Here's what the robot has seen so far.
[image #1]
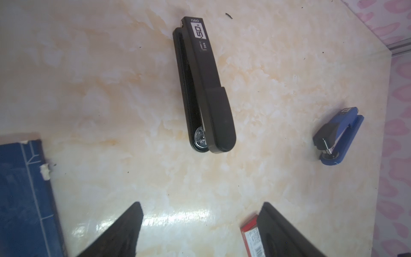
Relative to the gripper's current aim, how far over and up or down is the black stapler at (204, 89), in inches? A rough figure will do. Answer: Right 0 inches, up 2 inches
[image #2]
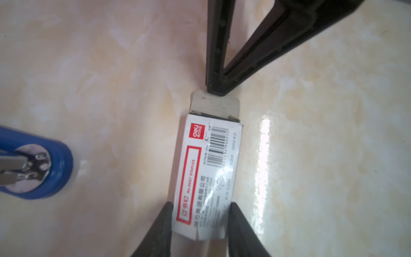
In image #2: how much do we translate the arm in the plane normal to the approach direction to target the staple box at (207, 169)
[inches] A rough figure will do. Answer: Right 0 inches, up 1 inch
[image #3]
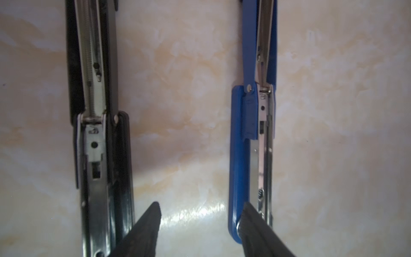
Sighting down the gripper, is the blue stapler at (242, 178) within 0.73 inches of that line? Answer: No
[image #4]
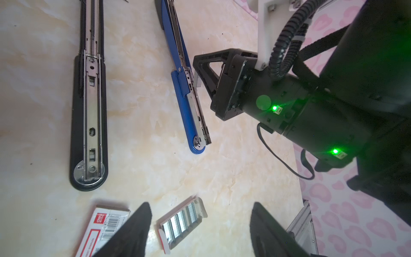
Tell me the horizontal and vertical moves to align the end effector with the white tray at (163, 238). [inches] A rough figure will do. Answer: Left 2 inches, down 6 inches
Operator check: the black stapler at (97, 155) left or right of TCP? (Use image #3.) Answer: Left
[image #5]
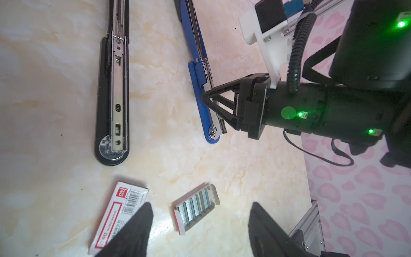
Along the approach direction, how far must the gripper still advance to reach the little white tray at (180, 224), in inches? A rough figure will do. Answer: 3 inches
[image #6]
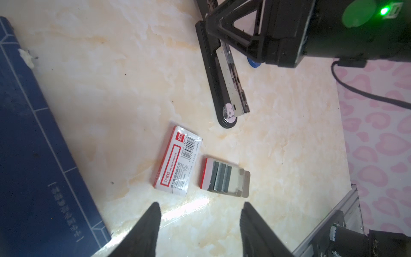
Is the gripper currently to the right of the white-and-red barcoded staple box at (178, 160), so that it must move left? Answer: Yes
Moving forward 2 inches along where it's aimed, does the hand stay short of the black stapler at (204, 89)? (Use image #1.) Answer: Yes
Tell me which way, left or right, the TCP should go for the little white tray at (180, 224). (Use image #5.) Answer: Left
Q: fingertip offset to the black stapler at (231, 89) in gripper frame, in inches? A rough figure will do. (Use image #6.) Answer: Right 2 inches, up 2 inches, forward 5 inches
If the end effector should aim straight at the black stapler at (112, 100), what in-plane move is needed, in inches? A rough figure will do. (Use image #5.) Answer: Left 4 inches, up 2 inches
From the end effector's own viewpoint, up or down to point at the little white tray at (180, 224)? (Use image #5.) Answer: Down
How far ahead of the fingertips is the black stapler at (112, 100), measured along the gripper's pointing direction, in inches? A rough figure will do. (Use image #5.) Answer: 4 inches
